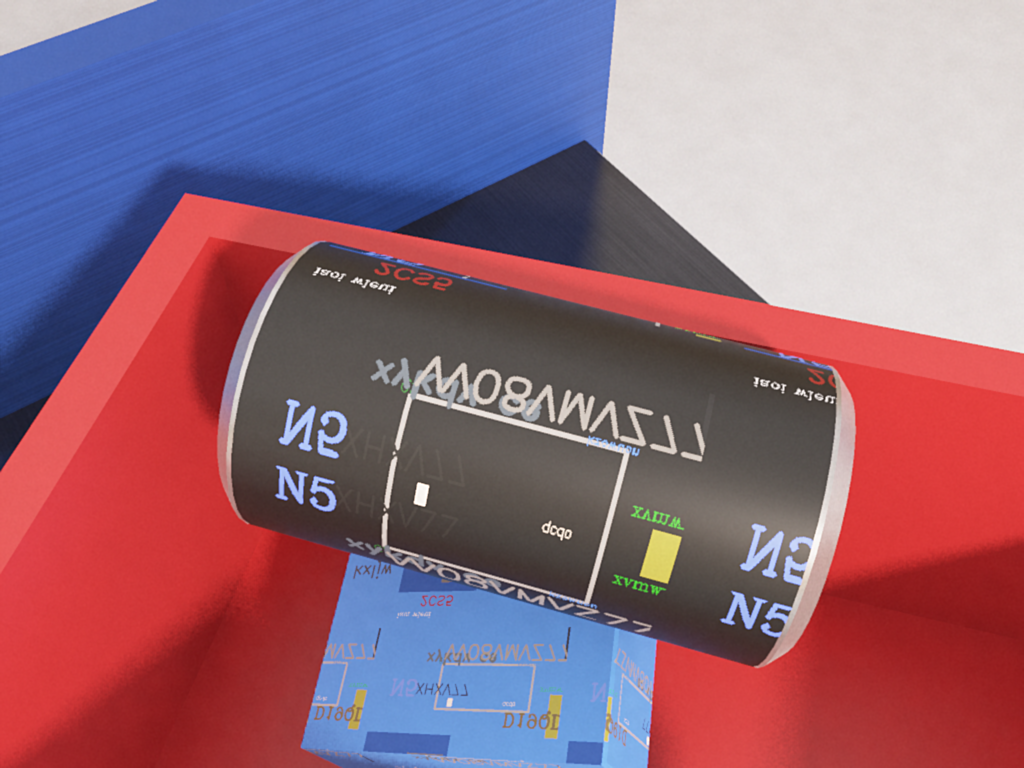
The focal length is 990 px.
(1) Report the depth value at the can at (539, 449).
Solution: 18.6 cm
(2) Report the depth value at the spot at (400, 497).
Solution: 19.2 cm
(3) Report the depth value at the spot at (177, 77).
Solution: 31.8 cm
(4) Report the depth value at the spot at (79, 641).
Solution: 23.7 cm
(5) Report the depth value at the spot at (504, 558).
Solution: 19.4 cm
(6) Report the depth value at the spot at (564, 569).
Solution: 19.2 cm
(7) how far the can at (539, 449) from the spot at (504, 558)
Solution: 2.4 cm
(8) the spot at (486, 704) or the spot at (689, 97) nearer to camera
Solution: the spot at (486, 704)
